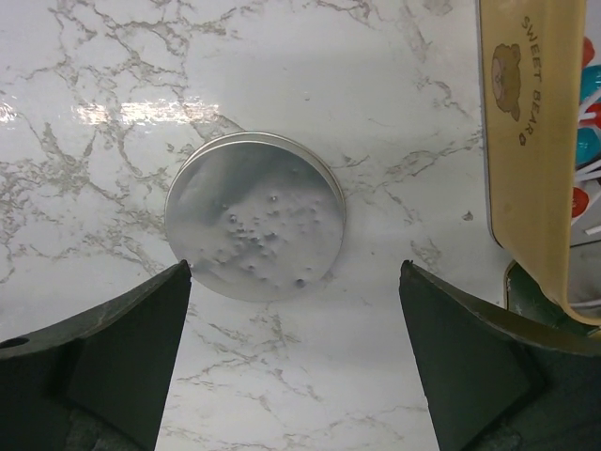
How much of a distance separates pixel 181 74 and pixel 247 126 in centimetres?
3.4

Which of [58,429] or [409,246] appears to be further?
[409,246]

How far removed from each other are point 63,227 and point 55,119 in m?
0.056

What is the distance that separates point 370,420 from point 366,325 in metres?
0.084

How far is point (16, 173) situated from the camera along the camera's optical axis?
0.175 meters

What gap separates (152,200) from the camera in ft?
0.590

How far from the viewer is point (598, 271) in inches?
6.96

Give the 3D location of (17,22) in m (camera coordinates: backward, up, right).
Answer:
(-0.147, 0.082, -0.113)

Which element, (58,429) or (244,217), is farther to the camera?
(244,217)

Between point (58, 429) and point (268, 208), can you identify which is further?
point (268, 208)

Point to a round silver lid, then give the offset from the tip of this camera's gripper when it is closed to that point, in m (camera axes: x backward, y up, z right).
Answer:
(254, 216), offset (-0.024, 0.025, -0.019)

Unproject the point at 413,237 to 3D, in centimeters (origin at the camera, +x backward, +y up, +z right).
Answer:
(-18.6, -0.5, 5.8)

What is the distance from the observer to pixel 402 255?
19.1 cm

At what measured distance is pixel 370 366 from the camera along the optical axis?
22.6cm

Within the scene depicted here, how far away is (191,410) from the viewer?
248 mm

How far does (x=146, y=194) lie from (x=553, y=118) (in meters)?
0.167

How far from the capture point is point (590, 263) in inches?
6.99

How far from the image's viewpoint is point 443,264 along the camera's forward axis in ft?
0.631
